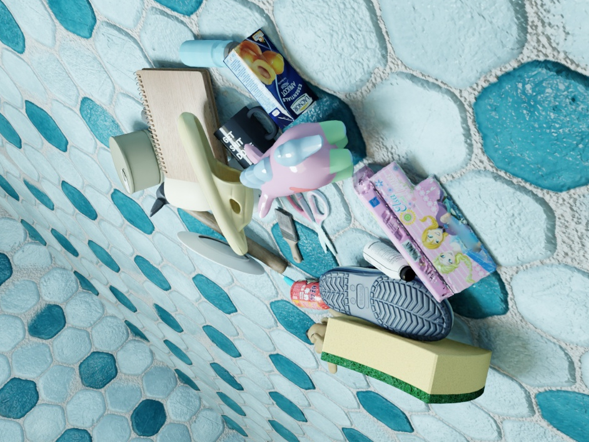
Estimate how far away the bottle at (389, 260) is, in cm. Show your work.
Edge pixels: (365, 244), (414, 278)
Actual size parallel to the image plane: about 9.6 cm
Size in pixels = sqrt((414 - 365)^2 + (278 - 244)^2) = 60 px
Focal length: about 570 px
Distance from the camera = focal length * actual size / size in pixels = 570 * 9.6 / 60 = 91.2 cm
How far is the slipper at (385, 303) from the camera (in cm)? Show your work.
Edge pixels: (318, 280), (453, 319)
Actual size parallel to the image plane: about 24.2 cm
Size in pixels = sqrt((453 - 318)^2 + (319 - 280)^2) = 141 px
Distance from the camera = focal length * actual size / size in pixels = 570 * 24.2 / 141 = 97.8 cm
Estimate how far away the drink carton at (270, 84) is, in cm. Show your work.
Edge pixels: (240, 42), (301, 114)
Actual size parallel to the image plane: about 13.4 cm
Size in pixels = sqrt((301 - 240)^2 + (114 - 42)^2) = 94 px
Distance from the camera = focal length * actual size / size in pixels = 570 * 13.4 / 94 = 81.3 cm
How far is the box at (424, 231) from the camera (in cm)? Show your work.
Edge pixels: (366, 166), (459, 292)
Actual size parallel to the image plane: about 23.3 cm
Size in pixels = sqrt((459 - 366)^2 + (292 - 166)^2) = 157 px
Distance from the camera = focal length * actual size / size in pixels = 570 * 23.3 / 157 = 84.6 cm
